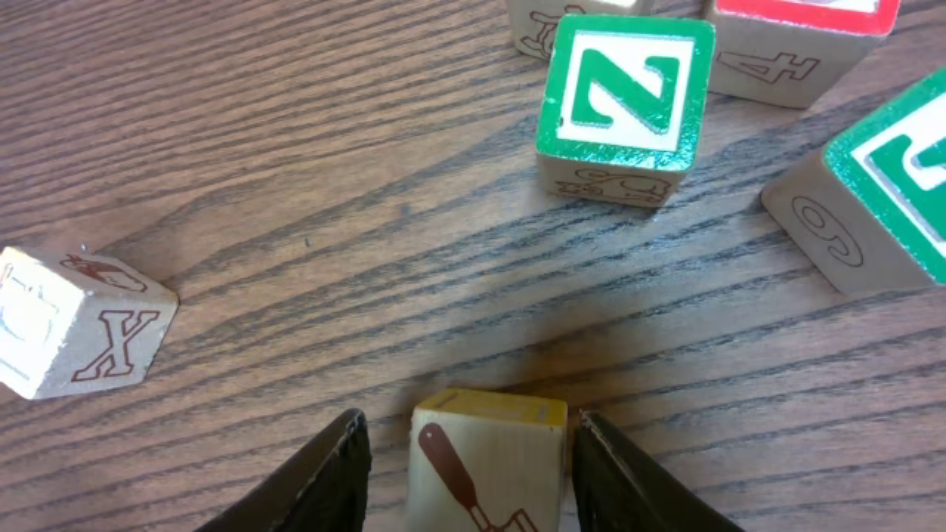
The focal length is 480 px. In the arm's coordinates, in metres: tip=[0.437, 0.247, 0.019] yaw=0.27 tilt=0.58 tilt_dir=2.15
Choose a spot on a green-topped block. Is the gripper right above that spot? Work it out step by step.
Green-topped block: pixel (628, 71)
Spot straight below the gripper: (467, 439)
Offset right in the image ≈ 0.032 m
Offset up in the image ≈ 0.071 m
Image right, in the arm's axes = (cos(yaw), sin(yaw)) = (cos(0.27), sin(0.27)) = (0.964, 0.267)
Image up, in the arm's axes = (-sin(yaw), cos(yaw)) = (-0.267, 0.964)
Move = offset right × image right + offset up × image up = 0.032 × (0.964, 0.267) + 0.071 × (-0.267, 0.964) = (0.012, 0.077) m
Target = tip + move = (0.437, 0.247) + (0.012, 0.077) = (0.449, 0.324) m
Length of the move = √(0.012² + 0.077²) = 0.078 m
Lined up (within 0.02 m)? 0.078 ≥ 0.02, so no
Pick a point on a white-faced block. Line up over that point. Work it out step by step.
White-faced block: pixel (86, 312)
Spot straight below the gripper: (467, 439)
Offset right in the image ≈ -0.097 m
Offset up in the image ≈ 0.025 m
Image right, in the arm's axes = (cos(yaw), sin(yaw)) = (cos(0.27), sin(0.27)) = (0.964, 0.267)
Image up, in the arm's axes = (-sin(yaw), cos(yaw)) = (-0.267, 0.964)
Move = offset right × image right + offset up × image up = -0.097 × (0.964, 0.267) + 0.025 × (-0.267, 0.964) = (-0.100, -0.002) m
Target = tip + move = (0.437, 0.247) + (-0.100, -0.002) = (0.337, 0.245) m
Length of the move = √((-0.100)² + (-0.002)²) = 0.100 m
Lined up to begin with (within 0.02 m)? 0.100 ≥ 0.02, so no
